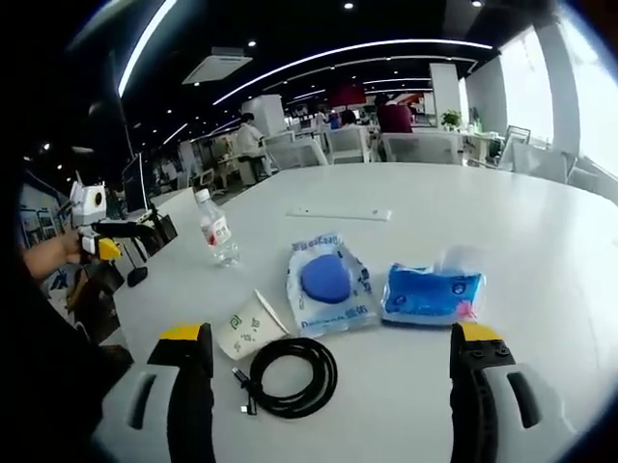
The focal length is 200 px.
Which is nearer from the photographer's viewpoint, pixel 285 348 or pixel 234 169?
pixel 285 348

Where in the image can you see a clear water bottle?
(214, 227)

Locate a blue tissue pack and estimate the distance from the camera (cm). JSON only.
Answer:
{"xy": [432, 292], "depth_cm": 24.6}

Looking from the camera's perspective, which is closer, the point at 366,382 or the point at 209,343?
the point at 209,343

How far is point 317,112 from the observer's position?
353.1 centimetres

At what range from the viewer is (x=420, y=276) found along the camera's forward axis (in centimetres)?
25.0

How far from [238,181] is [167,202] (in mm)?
2999

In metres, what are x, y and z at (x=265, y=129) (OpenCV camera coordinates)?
(-1.490, -2.585, 4.338)

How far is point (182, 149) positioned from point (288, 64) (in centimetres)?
357.4

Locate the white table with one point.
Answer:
(502, 222)

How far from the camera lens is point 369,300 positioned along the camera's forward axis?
0.279m

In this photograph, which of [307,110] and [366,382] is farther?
[307,110]

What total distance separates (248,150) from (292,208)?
3.528 m

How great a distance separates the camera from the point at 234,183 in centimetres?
442.2

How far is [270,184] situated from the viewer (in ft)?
3.341

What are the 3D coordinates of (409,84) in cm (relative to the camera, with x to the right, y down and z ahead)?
(234.5, -425.9, 421.4)

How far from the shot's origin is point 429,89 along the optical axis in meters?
4.058

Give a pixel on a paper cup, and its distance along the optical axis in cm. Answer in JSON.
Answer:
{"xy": [246, 333], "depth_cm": 21.6}

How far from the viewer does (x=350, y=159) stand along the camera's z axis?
2.430 m

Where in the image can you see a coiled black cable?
(290,376)

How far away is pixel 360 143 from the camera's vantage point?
2425mm

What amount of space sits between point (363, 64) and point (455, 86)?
8.109 feet

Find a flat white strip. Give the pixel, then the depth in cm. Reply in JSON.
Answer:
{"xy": [340, 214], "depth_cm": 56.3}
